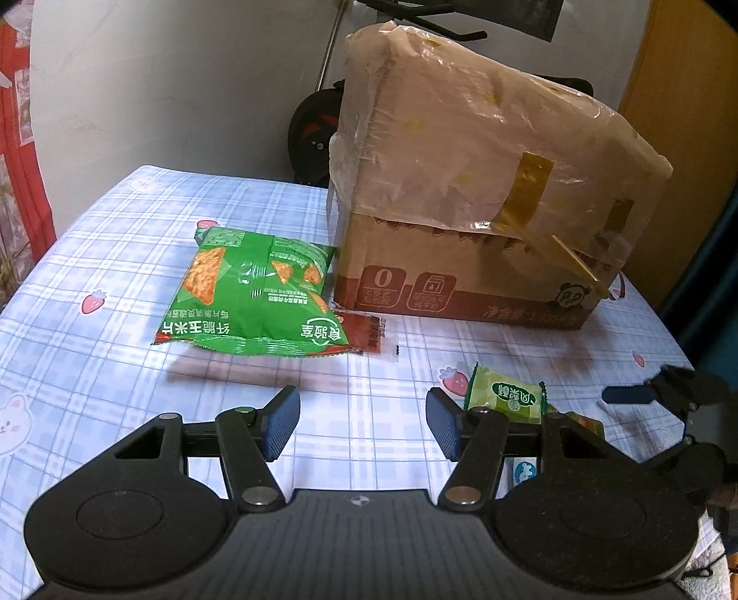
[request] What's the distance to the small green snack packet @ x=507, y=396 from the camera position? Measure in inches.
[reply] About 10 inches.
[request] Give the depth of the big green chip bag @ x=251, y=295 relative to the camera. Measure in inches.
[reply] About 8 inches.
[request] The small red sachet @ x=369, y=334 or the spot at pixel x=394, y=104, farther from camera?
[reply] The small red sachet @ x=369, y=334.
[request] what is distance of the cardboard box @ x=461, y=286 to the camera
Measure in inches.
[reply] About 11 inches.
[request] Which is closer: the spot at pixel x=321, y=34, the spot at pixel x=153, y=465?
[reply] The spot at pixel x=153, y=465.
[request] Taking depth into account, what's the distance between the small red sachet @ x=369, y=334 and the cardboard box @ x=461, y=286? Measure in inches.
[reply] About 4 inches.
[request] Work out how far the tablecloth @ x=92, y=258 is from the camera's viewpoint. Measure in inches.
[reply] About 11 inches.
